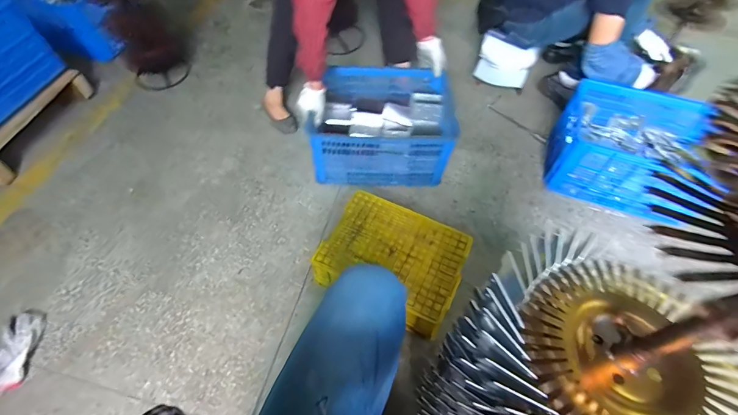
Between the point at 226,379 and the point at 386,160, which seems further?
the point at 386,160

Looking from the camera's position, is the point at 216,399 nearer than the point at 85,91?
Yes

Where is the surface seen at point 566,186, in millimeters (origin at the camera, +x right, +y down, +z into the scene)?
(634, -67, 1118)

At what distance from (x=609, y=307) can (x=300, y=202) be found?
0.935m

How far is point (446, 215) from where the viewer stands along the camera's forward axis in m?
1.210

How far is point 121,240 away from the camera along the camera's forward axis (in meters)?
1.070

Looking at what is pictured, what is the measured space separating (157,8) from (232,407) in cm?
132.3

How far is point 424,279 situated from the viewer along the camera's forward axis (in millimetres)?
919

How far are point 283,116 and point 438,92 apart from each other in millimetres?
583

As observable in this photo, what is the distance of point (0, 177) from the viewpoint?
3.613 feet

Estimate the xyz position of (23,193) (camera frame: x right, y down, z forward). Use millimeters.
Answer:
(-1100, -44, 1111)

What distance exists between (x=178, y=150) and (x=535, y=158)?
1.282m

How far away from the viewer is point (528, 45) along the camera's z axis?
118.4 cm

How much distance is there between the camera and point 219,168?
4.076 ft

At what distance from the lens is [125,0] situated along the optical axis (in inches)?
45.70

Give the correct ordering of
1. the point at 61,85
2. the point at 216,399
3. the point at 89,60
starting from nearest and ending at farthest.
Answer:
1. the point at 216,399
2. the point at 61,85
3. the point at 89,60

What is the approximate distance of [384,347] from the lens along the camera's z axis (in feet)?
1.821

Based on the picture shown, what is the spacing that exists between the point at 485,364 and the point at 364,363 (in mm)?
188

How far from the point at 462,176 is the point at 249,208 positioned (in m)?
0.750

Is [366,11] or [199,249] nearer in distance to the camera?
[199,249]

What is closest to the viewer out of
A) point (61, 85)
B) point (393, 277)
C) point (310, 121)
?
point (393, 277)

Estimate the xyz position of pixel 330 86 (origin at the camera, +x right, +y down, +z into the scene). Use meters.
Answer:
(-0.130, -0.411, 1.192)

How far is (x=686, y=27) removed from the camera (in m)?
1.146
